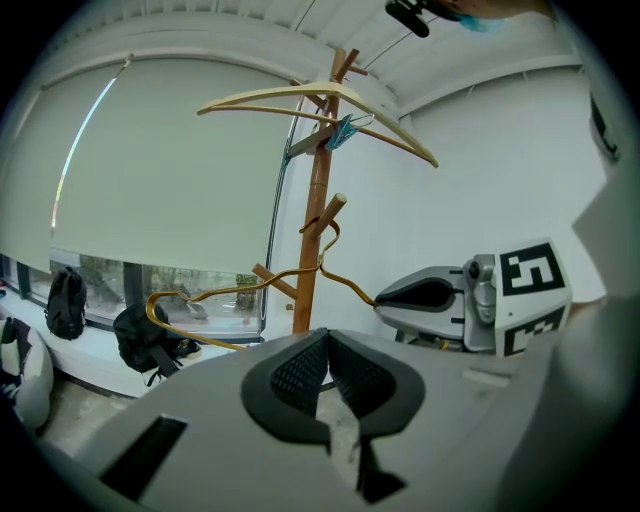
Input: Distance to the spot at (408, 194) exceeds distance to the spot at (348, 153) by how much? Tell me briefly.
Output: Something like 27.0 centimeters.
Input: what depth is the spot at (203, 309) at
Tell me briefly.
Output: 87.5 centimeters, roughly.
Input: Report the depth value at the spot at (382, 188). Answer in a sentence.
Output: That's 109.5 centimeters.
Input: Find the distance between the spot at (360, 236) and the camera. Tell me briefly.
Output: 101.6 centimeters or so.
Input: The spot at (245, 344) — depth? Answer in a sentence.
Output: That's 92.8 centimeters.
